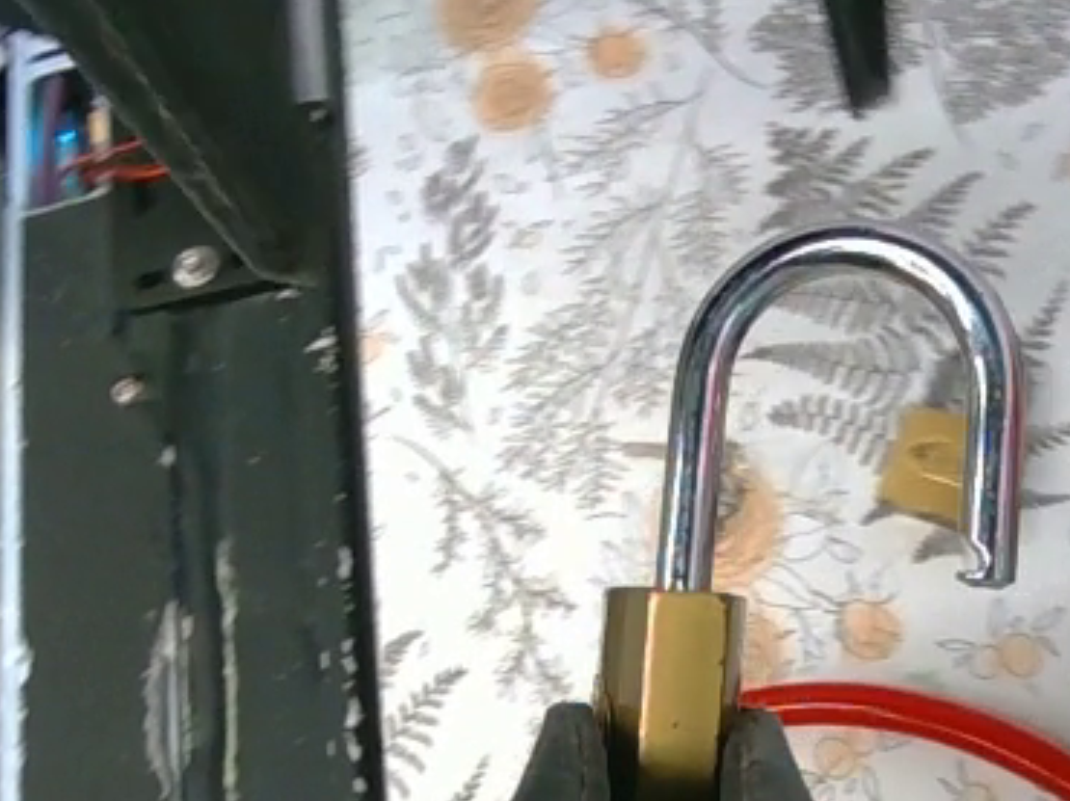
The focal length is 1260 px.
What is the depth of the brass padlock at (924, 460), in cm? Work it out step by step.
Real size ≈ 3.3 cm
Opposite edges: (916, 517), (932, 408)
Size in the image = sqrt((932 - 916)^2 + (517 - 408)^2) = 110 px
Depth = focal length * real size / size in the image = 1260 * 3.3 / 110 = 37.8 cm
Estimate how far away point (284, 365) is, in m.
0.429
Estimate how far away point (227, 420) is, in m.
0.429
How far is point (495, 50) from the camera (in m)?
0.442
